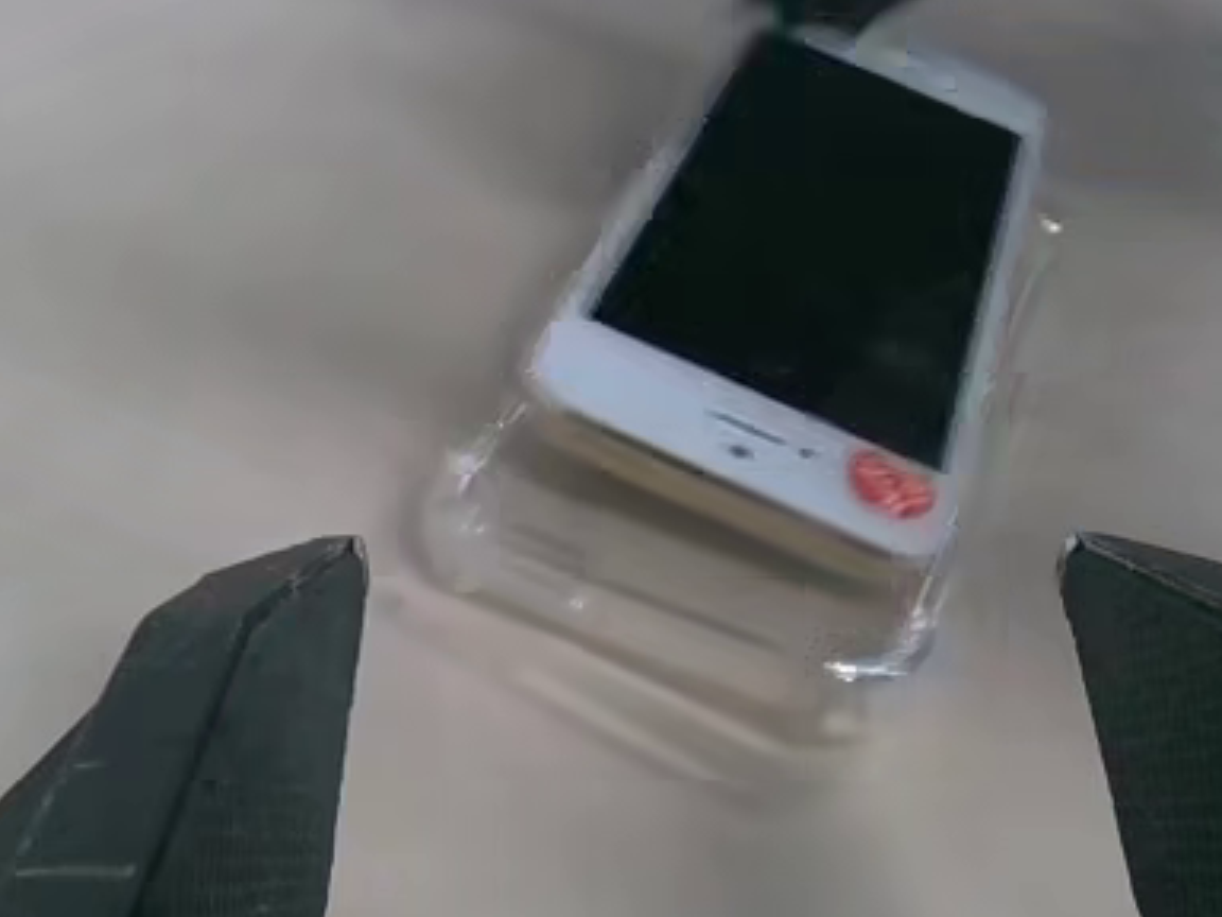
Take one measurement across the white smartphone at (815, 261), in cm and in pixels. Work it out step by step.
True size ~ 5.4 cm
Edge pixels: (639, 183), (999, 343)
Apparent size = sqrt((999 - 639)**2 + (343 - 183)**2) = 394 px
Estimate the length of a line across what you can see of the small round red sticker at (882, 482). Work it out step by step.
True size ~ 1.1 cm
Edge pixels: (851, 465), (932, 510)
Apparent size = sqrt((932 - 851)**2 + (510 - 465)**2) = 93 px
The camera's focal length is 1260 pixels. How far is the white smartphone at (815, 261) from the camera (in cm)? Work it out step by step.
Distance from the camera = focal length * true size / apparent size = 1260 * 5.4 / 394 = 17.3 cm
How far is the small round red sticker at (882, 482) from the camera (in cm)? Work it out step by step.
Distance from the camera = focal length * true size / apparent size = 1260 * 1.1 / 93 = 14.9 cm
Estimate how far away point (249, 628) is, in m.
0.078
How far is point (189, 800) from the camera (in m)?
0.065
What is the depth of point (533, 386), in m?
0.147
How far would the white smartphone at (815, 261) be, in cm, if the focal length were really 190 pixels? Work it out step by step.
Distance from the camera = focal length * true size / apparent size = 190 * 5.4 / 394 = 2.6 cm
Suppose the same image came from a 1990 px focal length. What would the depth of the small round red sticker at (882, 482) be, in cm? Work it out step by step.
Distance from the camera = focal length * true size / apparent size = 1990 * 1.1 / 93 = 23.5 cm
